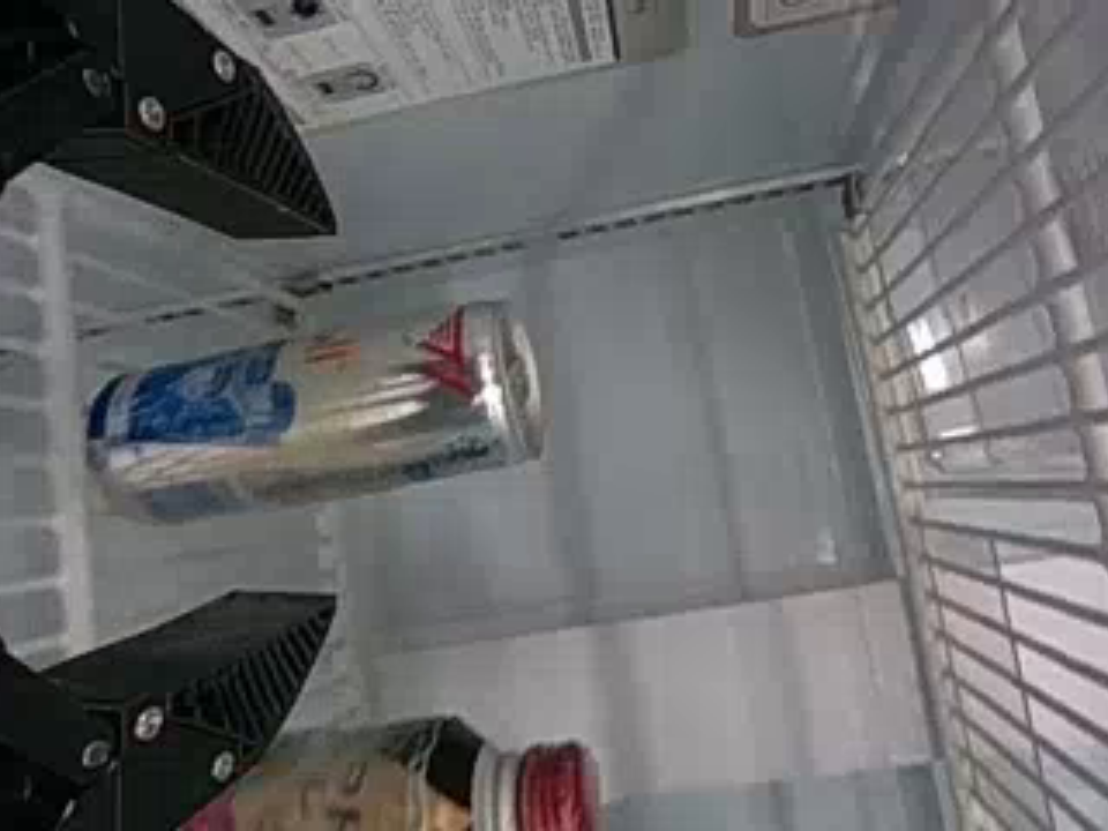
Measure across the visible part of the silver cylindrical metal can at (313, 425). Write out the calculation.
Real size ≈ 5.1 cm
Edge pixels: (295, 335), (329, 498)
Size in pixels = sqrt((329 - 295)^2 + (498 - 335)^2) = 167 px
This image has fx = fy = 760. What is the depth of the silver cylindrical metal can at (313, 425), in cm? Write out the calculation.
Depth = focal length * real size / size in pixels = 760 * 5.1 / 167 = 23.2 cm
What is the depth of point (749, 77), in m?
0.253
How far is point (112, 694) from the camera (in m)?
0.111
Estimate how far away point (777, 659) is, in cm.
35.2
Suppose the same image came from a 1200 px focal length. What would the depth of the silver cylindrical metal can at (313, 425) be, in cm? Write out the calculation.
Depth = focal length * real size / size in pixels = 1200 * 5.1 / 167 = 36.6 cm
